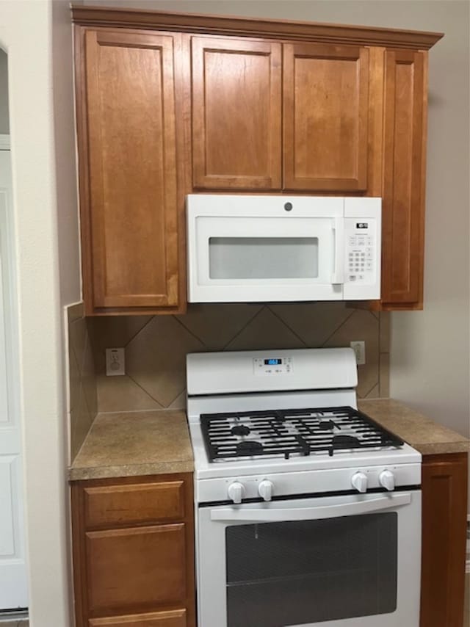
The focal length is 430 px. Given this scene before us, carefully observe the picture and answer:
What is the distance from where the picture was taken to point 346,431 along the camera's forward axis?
1.63m

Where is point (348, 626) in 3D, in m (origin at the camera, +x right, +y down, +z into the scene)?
(0.37, 1.03, 1.43)

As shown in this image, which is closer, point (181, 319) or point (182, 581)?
point (182, 581)

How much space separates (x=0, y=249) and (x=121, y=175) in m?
0.77

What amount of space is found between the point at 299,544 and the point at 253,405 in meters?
0.59

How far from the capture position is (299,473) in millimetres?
1378

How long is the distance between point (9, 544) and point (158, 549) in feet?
3.59

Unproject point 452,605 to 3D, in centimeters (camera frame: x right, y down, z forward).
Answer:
(78, 105, 155)

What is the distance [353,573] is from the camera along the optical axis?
4.69ft

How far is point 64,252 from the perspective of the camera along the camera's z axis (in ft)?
4.52

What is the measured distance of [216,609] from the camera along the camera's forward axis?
4.49 ft

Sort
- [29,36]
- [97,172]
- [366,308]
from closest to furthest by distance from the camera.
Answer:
[29,36], [97,172], [366,308]

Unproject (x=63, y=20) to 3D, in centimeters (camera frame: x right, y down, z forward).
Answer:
(-55, -95, 140)

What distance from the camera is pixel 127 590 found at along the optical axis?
138 cm

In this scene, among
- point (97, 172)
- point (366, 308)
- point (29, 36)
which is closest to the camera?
point (29, 36)

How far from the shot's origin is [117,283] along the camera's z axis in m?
1.57

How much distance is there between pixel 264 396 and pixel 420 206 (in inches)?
39.3

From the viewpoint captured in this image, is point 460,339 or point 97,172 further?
point 460,339

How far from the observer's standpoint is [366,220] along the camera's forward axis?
5.28ft

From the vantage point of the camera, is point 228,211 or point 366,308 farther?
point 366,308

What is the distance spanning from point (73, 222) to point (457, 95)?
1.83 m

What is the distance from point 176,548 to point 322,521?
0.48 m

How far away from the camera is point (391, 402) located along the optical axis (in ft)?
6.73
